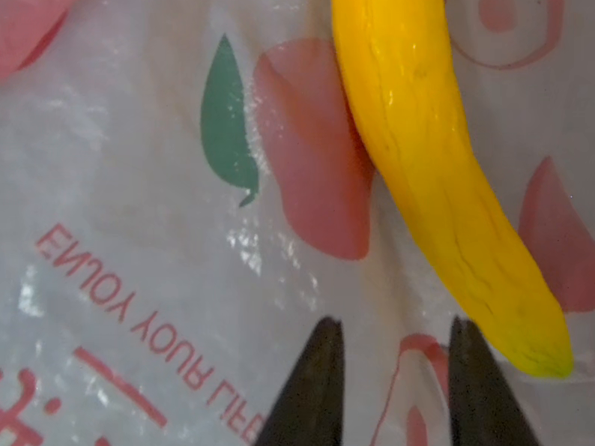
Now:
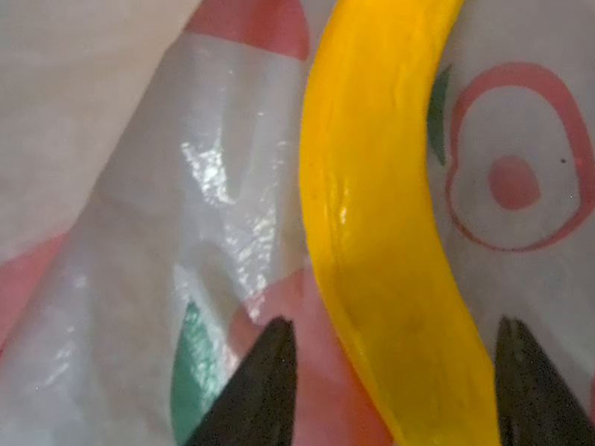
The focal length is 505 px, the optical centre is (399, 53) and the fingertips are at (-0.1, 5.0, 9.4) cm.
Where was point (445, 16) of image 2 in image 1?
out of view
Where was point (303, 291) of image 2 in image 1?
[317, 54]
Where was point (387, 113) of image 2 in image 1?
out of view
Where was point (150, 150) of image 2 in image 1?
out of view
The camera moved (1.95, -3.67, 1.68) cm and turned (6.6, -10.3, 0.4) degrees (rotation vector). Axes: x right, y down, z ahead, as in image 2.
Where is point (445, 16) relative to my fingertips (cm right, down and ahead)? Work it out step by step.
Match in image 1: out of view, so can't triangulate
Depth by eye ≈ 12.8 cm
Right of the camera = (x − centre x) × depth / focal length = (445 − 399) × 12.8 / 505 = 1.2 cm
Down from the camera = (y − centre y) × depth / focal length = (16 − 53) × 12.8 / 505 = -0.9 cm
From the fingertips = (right, down, depth) − fingertips = (1.2, -0.9, 12.8) − (-0.1, 5.0, 9.4) = (1.3, -5.9, 3.4) cm
Between the fingers? no
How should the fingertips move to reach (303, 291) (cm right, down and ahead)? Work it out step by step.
Match in image 1: (317, 54)
Lens distortion: small, but non-square pixels can throw off triangulation
Depth by eye ≈ 13.0 cm
Right of the camera ≈ -2.4 cm
Down from the camera ≈ 5.7 cm
From the fingertips = (right, down, depth) − fingertips = (-2.4, 5.7, 13.0) − (-0.1, 5.0, 9.4) = (-2.3, 0.7, 3.6) cm
Between the fingers? no
